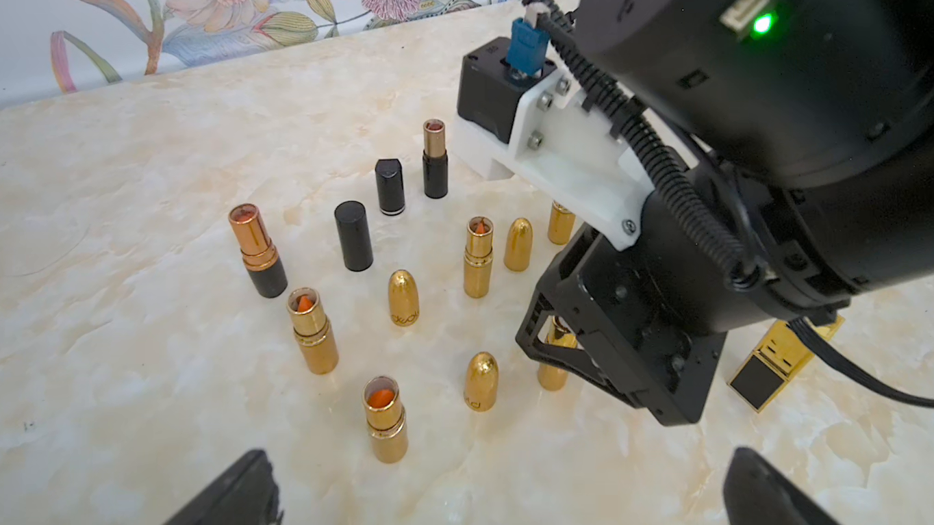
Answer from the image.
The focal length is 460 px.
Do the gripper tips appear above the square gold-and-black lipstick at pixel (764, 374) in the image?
no
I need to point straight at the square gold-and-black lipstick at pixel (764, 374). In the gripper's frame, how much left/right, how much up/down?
right: 152 millimeters and down: 110 millimeters
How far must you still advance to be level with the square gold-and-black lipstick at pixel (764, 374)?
137 millimeters
